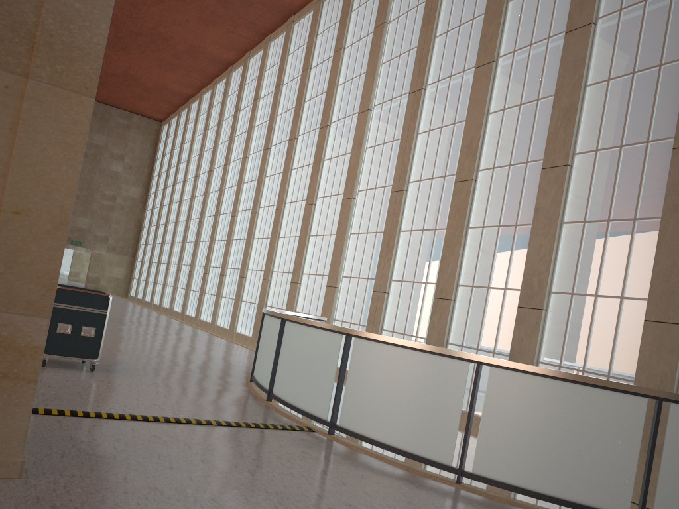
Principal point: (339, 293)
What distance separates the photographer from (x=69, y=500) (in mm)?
4997

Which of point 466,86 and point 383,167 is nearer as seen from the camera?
point 466,86

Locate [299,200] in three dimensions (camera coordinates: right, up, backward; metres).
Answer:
(-1.85, 4.27, -27.10)

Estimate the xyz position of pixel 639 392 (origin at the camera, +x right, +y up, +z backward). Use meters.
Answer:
(3.63, -1.20, -7.11)

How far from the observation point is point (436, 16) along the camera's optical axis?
19.9 meters

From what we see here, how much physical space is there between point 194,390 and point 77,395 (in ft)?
8.82

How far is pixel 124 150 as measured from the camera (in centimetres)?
5635

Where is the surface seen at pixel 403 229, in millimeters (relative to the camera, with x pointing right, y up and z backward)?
(2134, 2112, -19568)

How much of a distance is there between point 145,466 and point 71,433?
4.42 feet

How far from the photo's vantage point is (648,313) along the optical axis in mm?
11605

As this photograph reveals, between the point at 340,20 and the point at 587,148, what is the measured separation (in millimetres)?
16452

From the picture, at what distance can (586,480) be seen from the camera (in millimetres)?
7233

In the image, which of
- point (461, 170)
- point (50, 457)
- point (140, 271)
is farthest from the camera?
point (140, 271)

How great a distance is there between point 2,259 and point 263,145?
2845cm

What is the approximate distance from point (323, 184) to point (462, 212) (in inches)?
378

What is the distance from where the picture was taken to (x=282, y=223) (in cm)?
2828

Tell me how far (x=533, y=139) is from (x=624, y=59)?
274cm

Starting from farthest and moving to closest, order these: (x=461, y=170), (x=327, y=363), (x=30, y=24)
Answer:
(x=461, y=170)
(x=327, y=363)
(x=30, y=24)

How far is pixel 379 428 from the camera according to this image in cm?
878

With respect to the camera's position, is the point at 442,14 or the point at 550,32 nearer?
the point at 550,32

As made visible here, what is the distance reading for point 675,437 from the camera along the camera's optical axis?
7.05 m

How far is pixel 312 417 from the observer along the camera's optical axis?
32.5ft

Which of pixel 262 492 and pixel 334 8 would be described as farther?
pixel 334 8
